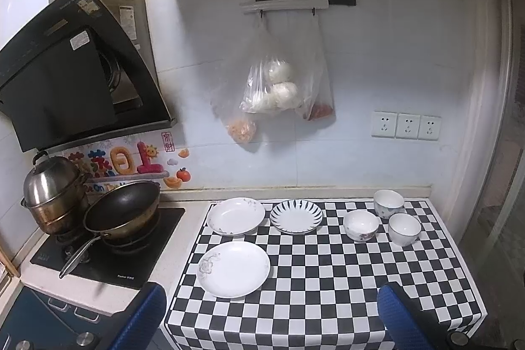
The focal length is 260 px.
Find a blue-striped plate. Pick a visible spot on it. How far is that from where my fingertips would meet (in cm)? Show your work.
Where the fingertips would meet: pixel (269, 275), depth ~ 13.1 cm
Blue-striped plate: pixel (296, 216), depth ~ 87.8 cm
Ahead = object depth - fingertip depth = 87.8 - 13.1 = 74.7 cm
Right of the fingertips ~ 9.2 cm
Down from the fingertips ~ -0.4 cm
Straight-line distance = sqrt(ahead**2 + right**2 + down**2) = sqrt(74.7**2 + 9.2**2 + (-0.4)**2) = 75.3 cm
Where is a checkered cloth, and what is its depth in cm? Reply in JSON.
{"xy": [311, 292], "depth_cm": 62.7}
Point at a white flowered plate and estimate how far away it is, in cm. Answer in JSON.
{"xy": [234, 269], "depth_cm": 71.1}
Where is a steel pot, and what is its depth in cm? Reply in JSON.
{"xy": [52, 189], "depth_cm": 70.7}
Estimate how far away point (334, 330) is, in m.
0.534
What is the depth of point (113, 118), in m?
0.600
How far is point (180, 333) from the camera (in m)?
0.577
